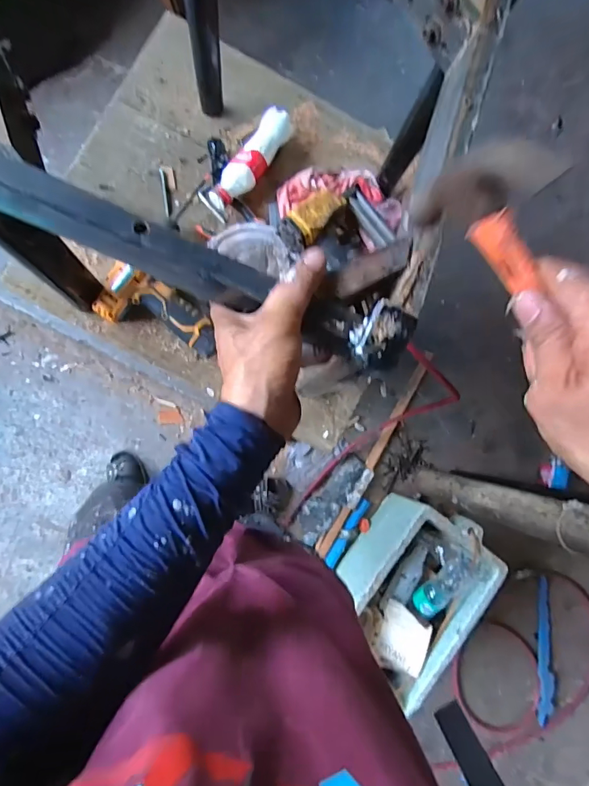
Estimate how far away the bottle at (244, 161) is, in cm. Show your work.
Opposite edges: (287, 111), (214, 211)
Actual size ~ 20.6 cm
Size in pixels = sqrt((287 - 214)**2 + (211 - 111)**2) = 124 px
Focal length ~ 450 px
Depth = focal length * actual size / size in pixels = 450 * 20.6 / 124 = 74.8 cm
